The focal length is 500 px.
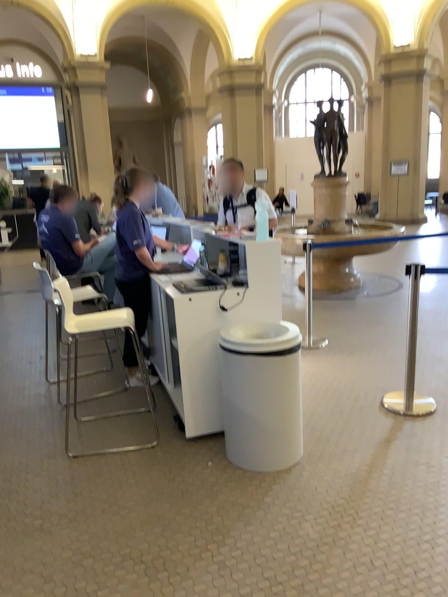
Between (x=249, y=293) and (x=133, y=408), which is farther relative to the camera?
(x=133, y=408)

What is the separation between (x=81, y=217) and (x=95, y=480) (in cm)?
293

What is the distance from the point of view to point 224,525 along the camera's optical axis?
7.41 feet

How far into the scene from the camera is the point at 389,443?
9.37 feet

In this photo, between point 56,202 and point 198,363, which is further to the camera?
point 56,202

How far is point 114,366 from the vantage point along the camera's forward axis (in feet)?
13.8

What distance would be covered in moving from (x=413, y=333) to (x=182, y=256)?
1679mm

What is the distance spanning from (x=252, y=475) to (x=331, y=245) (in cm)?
267

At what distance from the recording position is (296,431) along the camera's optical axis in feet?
8.78

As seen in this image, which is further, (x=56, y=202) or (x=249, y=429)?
(x=56, y=202)

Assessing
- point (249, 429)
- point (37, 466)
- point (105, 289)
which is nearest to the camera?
point (249, 429)

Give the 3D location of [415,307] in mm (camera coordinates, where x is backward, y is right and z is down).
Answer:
(-3160, 1213, 71)

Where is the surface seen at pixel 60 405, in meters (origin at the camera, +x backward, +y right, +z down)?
(-3.57, -1.18, 0.79)

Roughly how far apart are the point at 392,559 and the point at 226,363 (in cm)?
116

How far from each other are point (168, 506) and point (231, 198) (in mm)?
2549

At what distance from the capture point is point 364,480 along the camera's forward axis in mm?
2525

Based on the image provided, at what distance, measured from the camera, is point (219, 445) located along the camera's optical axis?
9.63ft

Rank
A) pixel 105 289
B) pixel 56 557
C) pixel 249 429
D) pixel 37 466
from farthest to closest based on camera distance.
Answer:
1. pixel 105 289
2. pixel 37 466
3. pixel 249 429
4. pixel 56 557

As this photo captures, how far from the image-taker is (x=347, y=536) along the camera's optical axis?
7.06ft

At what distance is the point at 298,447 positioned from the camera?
271cm

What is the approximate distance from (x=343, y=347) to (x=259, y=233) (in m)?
1.87

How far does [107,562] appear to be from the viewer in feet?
6.76

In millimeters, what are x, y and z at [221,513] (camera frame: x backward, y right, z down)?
(-2340, -15, 1021)
